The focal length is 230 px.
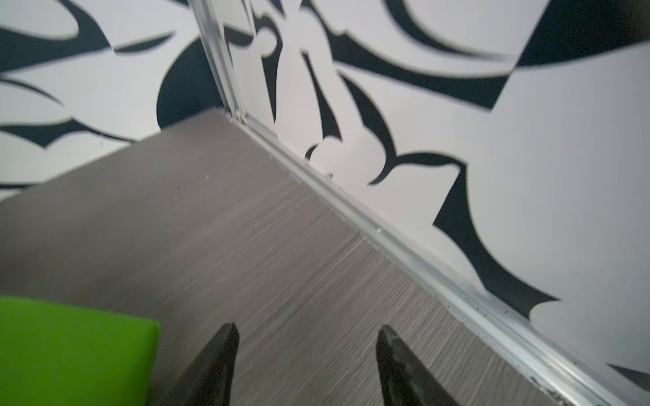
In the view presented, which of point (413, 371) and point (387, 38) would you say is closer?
point (413, 371)

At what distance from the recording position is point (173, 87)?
1.440ft

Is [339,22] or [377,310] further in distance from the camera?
[339,22]

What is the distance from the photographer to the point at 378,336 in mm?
89

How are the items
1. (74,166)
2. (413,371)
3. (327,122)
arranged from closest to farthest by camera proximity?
(413,371) < (327,122) < (74,166)

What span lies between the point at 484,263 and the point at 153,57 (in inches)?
22.46

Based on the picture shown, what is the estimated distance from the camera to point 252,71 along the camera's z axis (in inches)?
16.13

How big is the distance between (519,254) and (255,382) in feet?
0.838

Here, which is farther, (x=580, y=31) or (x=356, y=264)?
(x=356, y=264)

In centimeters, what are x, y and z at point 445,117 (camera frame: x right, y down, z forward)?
(12.1, -7.4, 20.7)

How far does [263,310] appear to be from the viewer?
21.5cm

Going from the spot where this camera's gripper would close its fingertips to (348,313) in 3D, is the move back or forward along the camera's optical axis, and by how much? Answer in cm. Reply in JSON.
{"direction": "forward", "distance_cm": 11.3}

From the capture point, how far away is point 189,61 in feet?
1.423

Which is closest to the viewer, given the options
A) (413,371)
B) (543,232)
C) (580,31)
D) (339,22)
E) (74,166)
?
(413,371)

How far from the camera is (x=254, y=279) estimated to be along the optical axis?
23.7 centimetres

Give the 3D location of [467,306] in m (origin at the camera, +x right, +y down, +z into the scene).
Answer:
(0.141, 0.087, 0.207)

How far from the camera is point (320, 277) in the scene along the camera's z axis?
23.3 centimetres

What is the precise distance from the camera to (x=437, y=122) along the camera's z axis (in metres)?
0.214

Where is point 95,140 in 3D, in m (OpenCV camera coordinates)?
(-0.385, -0.107, 0.403)

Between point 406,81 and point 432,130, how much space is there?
0.051 meters

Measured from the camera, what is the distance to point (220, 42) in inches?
16.83

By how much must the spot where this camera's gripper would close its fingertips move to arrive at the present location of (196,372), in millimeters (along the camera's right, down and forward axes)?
(-35, -4, -27)

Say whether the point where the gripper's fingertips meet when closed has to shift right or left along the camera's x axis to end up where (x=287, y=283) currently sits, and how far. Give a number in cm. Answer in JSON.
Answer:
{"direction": "left", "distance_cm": 2.6}

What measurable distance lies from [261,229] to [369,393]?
0.184 meters

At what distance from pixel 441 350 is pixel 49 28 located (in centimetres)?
58.9

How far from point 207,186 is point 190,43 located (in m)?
0.276

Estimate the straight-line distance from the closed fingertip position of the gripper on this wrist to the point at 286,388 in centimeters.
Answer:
11.6
